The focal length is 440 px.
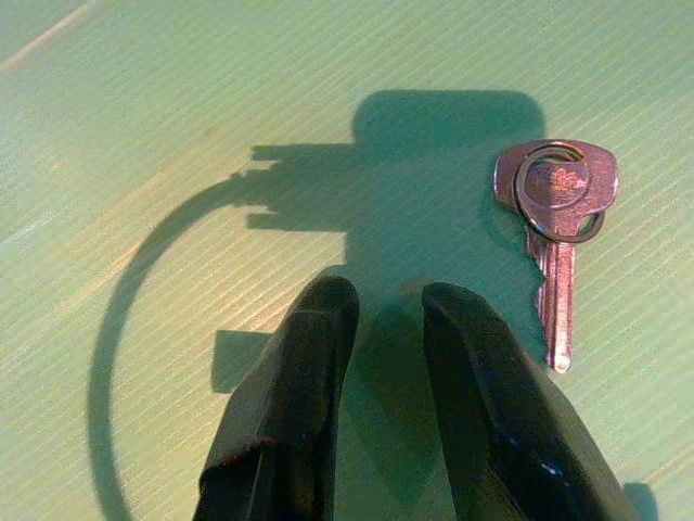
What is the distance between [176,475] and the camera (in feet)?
0.367

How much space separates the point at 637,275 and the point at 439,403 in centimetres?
5.9

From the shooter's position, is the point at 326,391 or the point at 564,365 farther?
the point at 564,365

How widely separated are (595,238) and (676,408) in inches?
1.70

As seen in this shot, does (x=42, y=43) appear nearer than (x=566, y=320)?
No

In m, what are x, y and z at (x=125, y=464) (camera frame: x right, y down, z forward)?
(-0.059, 0.054, 0.114)

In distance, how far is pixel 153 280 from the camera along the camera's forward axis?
120mm

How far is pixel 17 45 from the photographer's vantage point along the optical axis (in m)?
0.135

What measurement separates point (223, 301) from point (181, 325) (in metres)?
0.013

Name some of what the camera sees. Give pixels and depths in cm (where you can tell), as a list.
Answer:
- silver key (555,229): 10.4 cm
- thin metal ring (557,193)

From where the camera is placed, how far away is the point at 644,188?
10.8 centimetres

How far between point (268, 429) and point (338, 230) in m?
0.064

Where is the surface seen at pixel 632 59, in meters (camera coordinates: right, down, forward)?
(0.074, -0.052, 0.113)

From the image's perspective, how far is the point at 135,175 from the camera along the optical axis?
4.92 inches

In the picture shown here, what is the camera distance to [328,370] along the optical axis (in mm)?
70

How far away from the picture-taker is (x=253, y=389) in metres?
0.069

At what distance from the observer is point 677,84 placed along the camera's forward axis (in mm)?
111

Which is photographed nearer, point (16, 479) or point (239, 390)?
point (239, 390)
